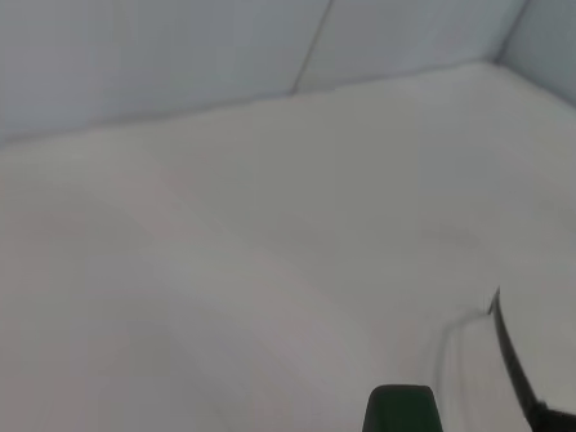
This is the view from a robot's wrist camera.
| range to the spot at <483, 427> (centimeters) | 36.8 |
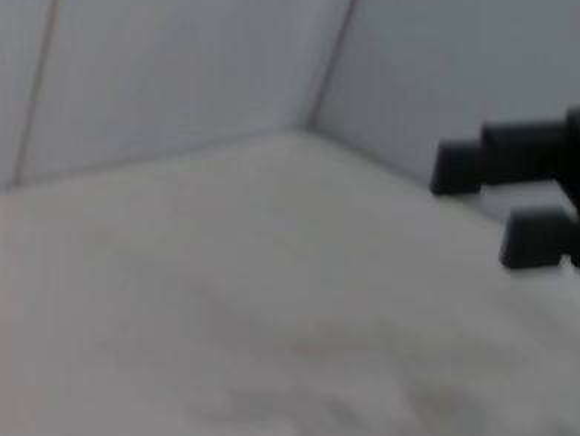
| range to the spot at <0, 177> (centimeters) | 46.4 |
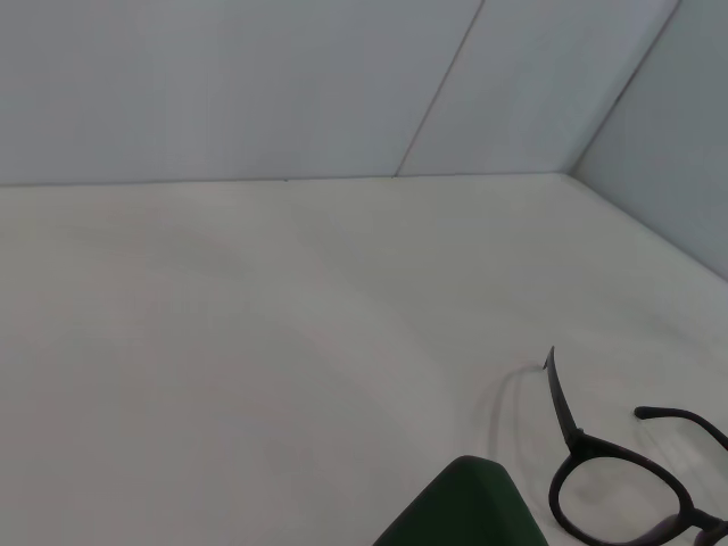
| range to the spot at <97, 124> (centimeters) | 38.2 |
